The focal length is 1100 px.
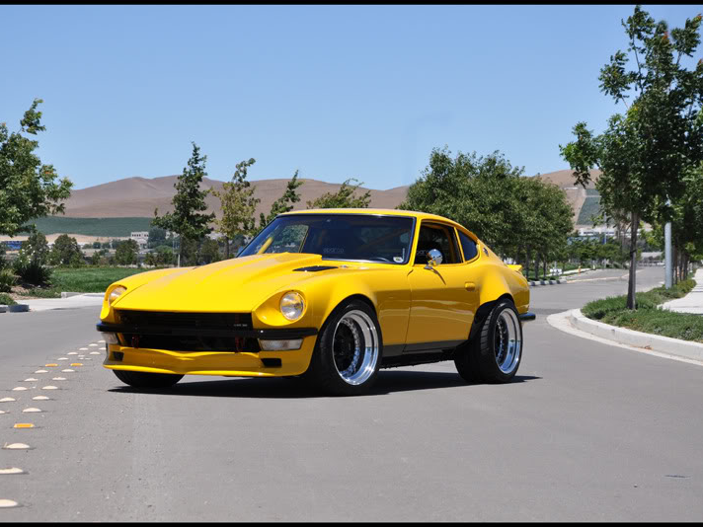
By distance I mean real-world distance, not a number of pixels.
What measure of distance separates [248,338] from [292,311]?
41cm

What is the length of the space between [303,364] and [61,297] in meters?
33.0

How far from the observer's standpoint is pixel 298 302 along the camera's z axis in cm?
859

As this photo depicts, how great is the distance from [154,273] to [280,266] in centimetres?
123

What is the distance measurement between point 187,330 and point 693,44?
17124 millimetres

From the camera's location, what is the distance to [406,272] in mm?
9679

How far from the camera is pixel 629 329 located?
742 inches

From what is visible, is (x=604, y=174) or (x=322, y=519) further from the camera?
(x=604, y=174)

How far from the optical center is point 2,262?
43422 millimetres

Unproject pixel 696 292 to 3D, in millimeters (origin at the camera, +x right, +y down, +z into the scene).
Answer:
(14350, 1212, 45810)

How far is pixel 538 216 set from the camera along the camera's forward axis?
7398 cm

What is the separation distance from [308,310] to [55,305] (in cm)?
2594

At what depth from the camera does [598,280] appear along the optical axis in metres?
79.3

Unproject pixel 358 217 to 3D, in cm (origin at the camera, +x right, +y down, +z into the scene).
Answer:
(7, -43, 1020)

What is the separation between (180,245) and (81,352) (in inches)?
1436

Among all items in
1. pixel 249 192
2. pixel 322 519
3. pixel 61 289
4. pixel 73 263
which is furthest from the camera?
pixel 73 263

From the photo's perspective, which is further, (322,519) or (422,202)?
(422,202)

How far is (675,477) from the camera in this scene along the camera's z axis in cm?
596

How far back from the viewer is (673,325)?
55.9 feet

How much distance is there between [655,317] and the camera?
61.2 ft

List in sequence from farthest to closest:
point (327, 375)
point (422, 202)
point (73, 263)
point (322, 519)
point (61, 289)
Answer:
1. point (73, 263)
2. point (422, 202)
3. point (61, 289)
4. point (327, 375)
5. point (322, 519)

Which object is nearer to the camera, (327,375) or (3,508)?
(3,508)

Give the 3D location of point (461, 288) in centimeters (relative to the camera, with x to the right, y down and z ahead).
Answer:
(103, 23, 1024)
